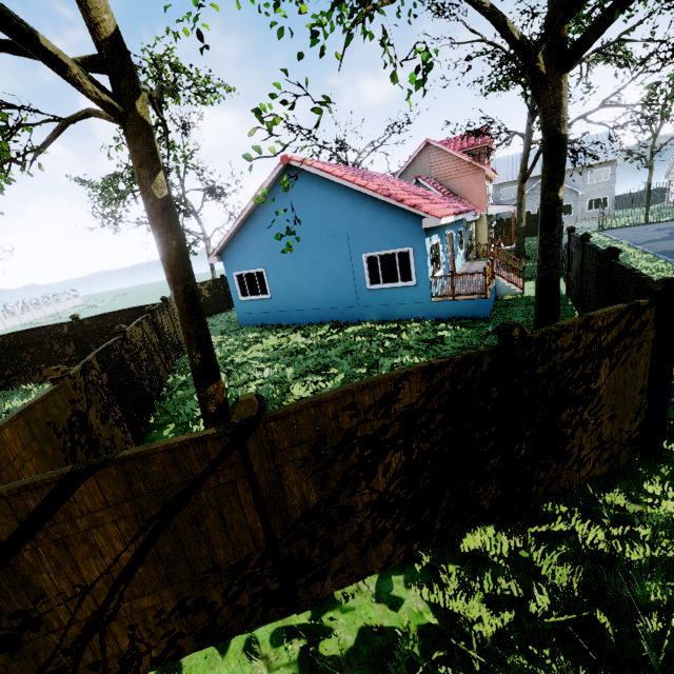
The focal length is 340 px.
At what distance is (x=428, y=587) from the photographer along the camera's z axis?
12.9ft

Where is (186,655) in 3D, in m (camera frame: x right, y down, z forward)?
(-1.54, 3.27, 3.46)

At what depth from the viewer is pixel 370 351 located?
11.5m

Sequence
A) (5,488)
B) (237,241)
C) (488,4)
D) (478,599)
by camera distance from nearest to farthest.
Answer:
(5,488), (478,599), (488,4), (237,241)

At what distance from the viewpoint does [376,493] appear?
12.1ft

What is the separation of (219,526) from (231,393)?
659 cm

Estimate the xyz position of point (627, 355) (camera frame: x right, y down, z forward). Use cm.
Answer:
(373, 24, 433)

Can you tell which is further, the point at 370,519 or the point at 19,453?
the point at 19,453

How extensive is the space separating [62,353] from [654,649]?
17.7 metres

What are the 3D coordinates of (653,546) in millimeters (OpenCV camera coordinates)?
(3659, 2417, 3896)

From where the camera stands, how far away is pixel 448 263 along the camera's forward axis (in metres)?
15.8

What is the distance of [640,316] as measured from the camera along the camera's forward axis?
13.9ft

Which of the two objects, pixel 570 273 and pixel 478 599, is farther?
pixel 570 273

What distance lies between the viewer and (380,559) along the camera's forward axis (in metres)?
3.92

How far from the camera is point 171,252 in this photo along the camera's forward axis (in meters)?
5.43

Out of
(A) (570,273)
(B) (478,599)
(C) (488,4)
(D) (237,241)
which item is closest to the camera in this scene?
(B) (478,599)

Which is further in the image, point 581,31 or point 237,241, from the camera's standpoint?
point 237,241

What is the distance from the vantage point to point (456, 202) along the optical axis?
753 inches

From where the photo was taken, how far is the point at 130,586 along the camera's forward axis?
3102 mm

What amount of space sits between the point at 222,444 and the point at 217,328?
15874 millimetres

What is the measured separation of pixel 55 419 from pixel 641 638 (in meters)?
7.26

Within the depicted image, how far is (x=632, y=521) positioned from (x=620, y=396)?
1526 millimetres

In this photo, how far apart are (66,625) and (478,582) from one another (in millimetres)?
4004
